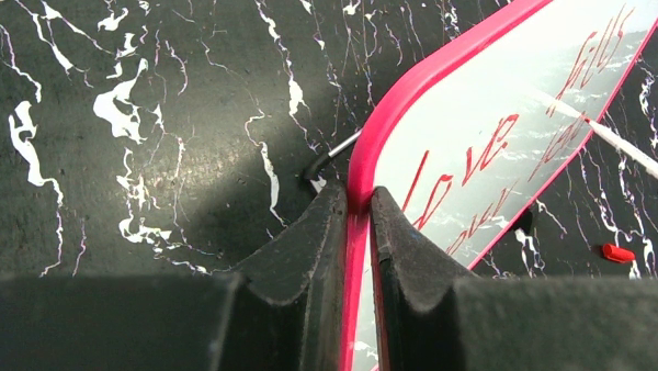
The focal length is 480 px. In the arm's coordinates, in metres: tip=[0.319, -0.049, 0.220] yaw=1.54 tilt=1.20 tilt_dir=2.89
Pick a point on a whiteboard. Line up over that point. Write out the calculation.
Whiteboard: pixel (467, 141)
Going straight down, the gripper lands at: (212, 228)
Error right in the picture: about 0.052 m
Error up in the picture: about 0.025 m
Picture right, in the arm's axes = (cos(yaw), sin(yaw)) = (cos(1.54), sin(1.54)) = (0.031, 1.000)
Picture up, in the arm's axes = (-sin(yaw), cos(yaw)) = (-1.000, 0.031)
Move = error right * picture right + error up * picture up = 0.052 * (0.031, 1.000) + 0.025 * (-1.000, 0.031) = (-0.023, 0.053) m
New position = tip + move = (0.319, -0.049) + (-0.023, 0.053) = (0.296, 0.004) m
Length of the move = sqrt((-0.023)^2 + 0.053^2) = 0.058 m
Lined up already (within 0.02 m)? 0.058 >= 0.02, so no
